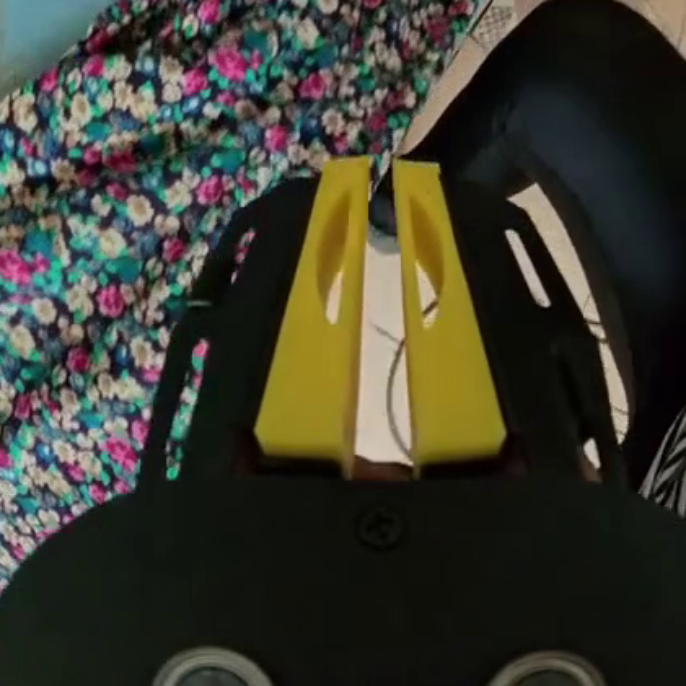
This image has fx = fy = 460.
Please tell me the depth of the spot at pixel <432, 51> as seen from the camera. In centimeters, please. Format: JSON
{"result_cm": 24.1}
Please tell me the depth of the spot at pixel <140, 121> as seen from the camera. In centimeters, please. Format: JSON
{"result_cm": 20.7}
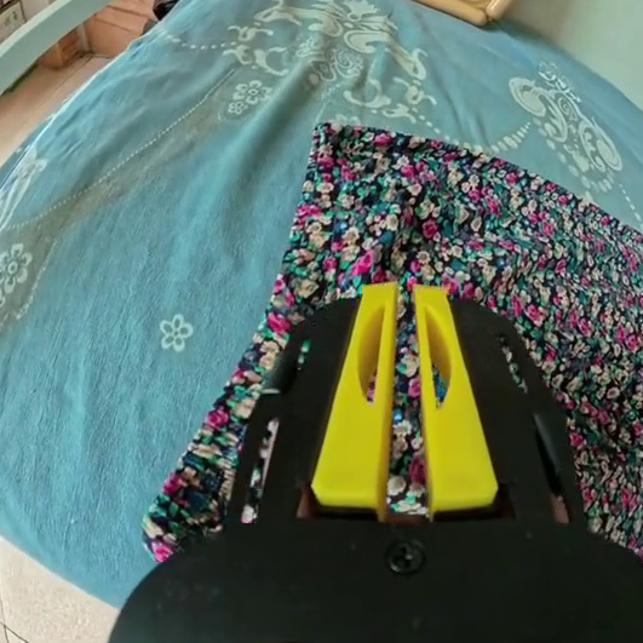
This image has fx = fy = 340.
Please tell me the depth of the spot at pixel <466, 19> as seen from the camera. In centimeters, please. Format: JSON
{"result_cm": 45.8}
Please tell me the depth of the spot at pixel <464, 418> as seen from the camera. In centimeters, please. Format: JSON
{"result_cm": 7.2}
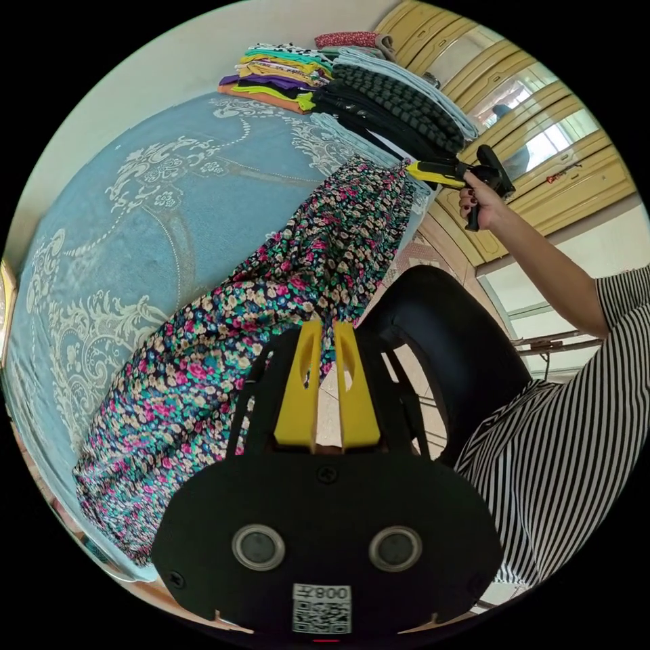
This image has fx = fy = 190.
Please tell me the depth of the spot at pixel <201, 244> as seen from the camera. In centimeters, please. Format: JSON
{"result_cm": 23.8}
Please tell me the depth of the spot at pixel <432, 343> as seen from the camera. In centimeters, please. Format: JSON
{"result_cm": 29.7}
